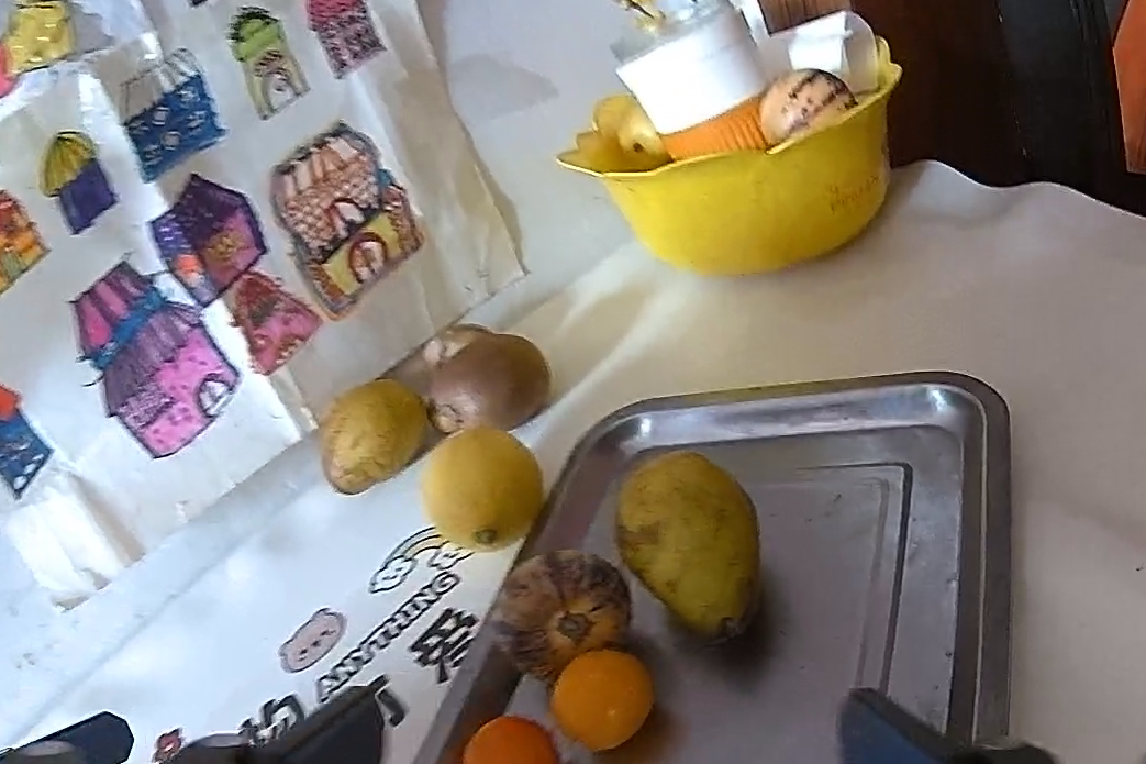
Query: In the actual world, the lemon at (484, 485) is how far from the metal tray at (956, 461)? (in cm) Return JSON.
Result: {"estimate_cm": 20.0}
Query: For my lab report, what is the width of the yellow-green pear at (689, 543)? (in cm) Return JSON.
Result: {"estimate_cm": 6.8}
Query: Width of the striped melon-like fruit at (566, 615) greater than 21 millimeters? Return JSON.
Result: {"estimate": true}
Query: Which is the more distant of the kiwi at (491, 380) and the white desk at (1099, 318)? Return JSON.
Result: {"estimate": "kiwi"}
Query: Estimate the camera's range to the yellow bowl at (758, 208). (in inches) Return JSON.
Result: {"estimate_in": 16.4}
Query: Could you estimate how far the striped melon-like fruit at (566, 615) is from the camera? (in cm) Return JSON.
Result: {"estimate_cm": 28.8}
